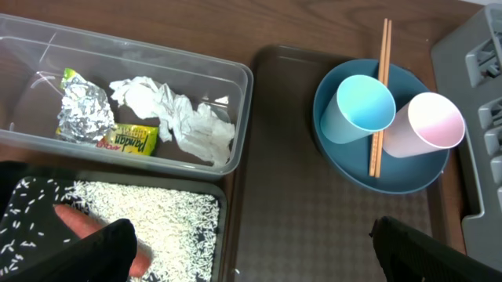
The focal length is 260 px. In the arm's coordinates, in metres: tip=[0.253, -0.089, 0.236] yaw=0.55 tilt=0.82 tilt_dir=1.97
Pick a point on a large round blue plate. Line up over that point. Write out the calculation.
Large round blue plate: at (410, 172)
Where the gripper would land: (220, 233)
Error right in the image ≈ 0.263 m
Error up in the image ≈ 0.084 m
Image right, in the arm's axes = (cos(yaw), sin(yaw)) = (cos(0.55), sin(0.55)) = (0.853, 0.523)
Image up, in the arm's axes = (-sin(yaw), cos(yaw)) = (-0.523, 0.853)
Move = error right · image right + error up · image up = 0.263 · (0.853, 0.523) + 0.084 · (-0.523, 0.853) = (0.180, 0.209) m
New position = tip + move = (0.253, -0.089) + (0.180, 0.209) = (0.433, 0.120) m
Distance to move = √(0.180² + 0.209²) = 0.276 m
Lined up before moving (within 0.02 m)? 0.276 ≥ 0.02, so no
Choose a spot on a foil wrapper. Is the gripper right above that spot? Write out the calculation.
Foil wrapper: at (86, 114)
Where the gripper would land: (220, 233)
Error right in the image ≈ -0.181 m
Error up in the image ≈ 0.143 m
Image right, in the arm's axes = (cos(yaw), sin(yaw)) = (cos(0.55), sin(0.55)) = (0.853, 0.523)
Image up, in the arm's axes = (-sin(yaw), cos(yaw)) = (-0.523, 0.853)
Move = error right · image right + error up · image up = -0.181 · (0.853, 0.523) + 0.143 · (-0.523, 0.853) = (-0.229, 0.027) m
New position = tip + move = (0.253, -0.089) + (-0.229, 0.027) = (0.024, -0.062) m
Distance to move = √((-0.229)² + 0.027²) = 0.231 m
Lined up (within 0.02 m)? 0.231 ≥ 0.02, so no
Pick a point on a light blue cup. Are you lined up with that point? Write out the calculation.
Light blue cup: at (359, 113)
Where the gripper would land: (220, 233)
Error right in the image ≈ 0.185 m
Error up in the image ≈ 0.162 m
Image right, in the arm's axes = (cos(yaw), sin(yaw)) = (cos(0.55), sin(0.55)) = (0.853, 0.523)
Image up, in the arm's axes = (-sin(yaw), cos(yaw)) = (-0.523, 0.853)
Move = error right · image right + error up · image up = 0.185 · (0.853, 0.523) + 0.162 · (-0.523, 0.853) = (0.073, 0.235) m
New position = tip + move = (0.253, -0.089) + (0.073, 0.235) = (0.326, 0.146) m
Distance to move = √(0.073² + 0.235²) = 0.246 m
Lined up (within 0.02 m)? 0.246 ≥ 0.02, so no
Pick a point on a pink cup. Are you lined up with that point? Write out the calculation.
Pink cup: at (431, 124)
Where the gripper would land: (220, 233)
Error right in the image ≈ 0.281 m
Error up in the image ≈ 0.144 m
Image right, in the arm's axes = (cos(yaw), sin(yaw)) = (cos(0.55), sin(0.55)) = (0.853, 0.523)
Image up, in the arm's axes = (-sin(yaw), cos(yaw)) = (-0.523, 0.853)
Move = error right · image right + error up · image up = 0.281 · (0.853, 0.523) + 0.144 · (-0.523, 0.853) = (0.164, 0.270) m
New position = tip + move = (0.253, -0.089) + (0.164, 0.270) = (0.417, 0.181) m
Distance to move = √(0.164² + 0.270²) = 0.316 m
Lined up (within 0.02 m)? 0.316 ≥ 0.02, so no
